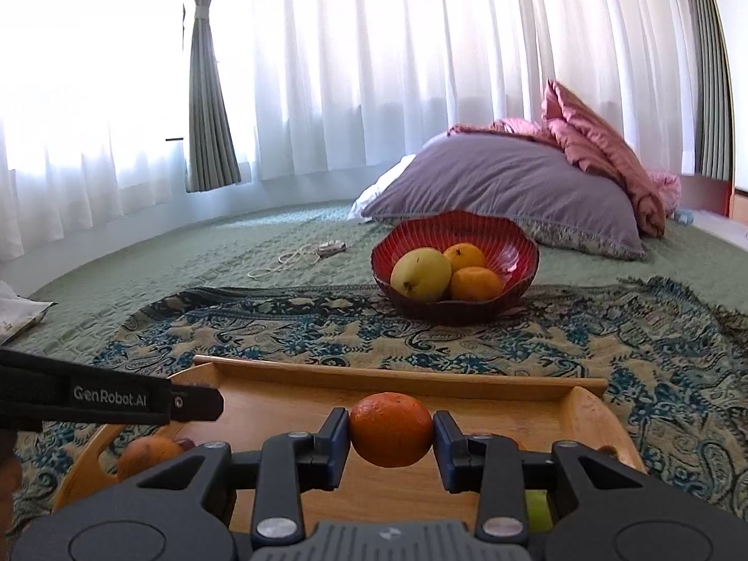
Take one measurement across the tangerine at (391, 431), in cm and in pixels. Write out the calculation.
Real size: about 2.8 cm
Edges: (391, 392), (391, 467)
Apparent size = 467 - 392 = 75 px
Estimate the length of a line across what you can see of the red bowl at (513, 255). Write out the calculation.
Real size: about 21.4 cm
Edges: (372, 268), (537, 268)
Apparent size = 537 - 372 = 165 px
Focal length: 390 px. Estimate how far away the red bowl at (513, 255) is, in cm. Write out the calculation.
Depth = focal length * real size / apparent size = 390 * 21.4 / 165 = 50.6 cm
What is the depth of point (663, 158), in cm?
121.5
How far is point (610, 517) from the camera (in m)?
0.054
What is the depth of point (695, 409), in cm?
25.0
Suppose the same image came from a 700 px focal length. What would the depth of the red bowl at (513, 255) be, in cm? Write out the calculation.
Depth = focal length * real size / apparent size = 700 * 21.4 / 165 = 90.8 cm
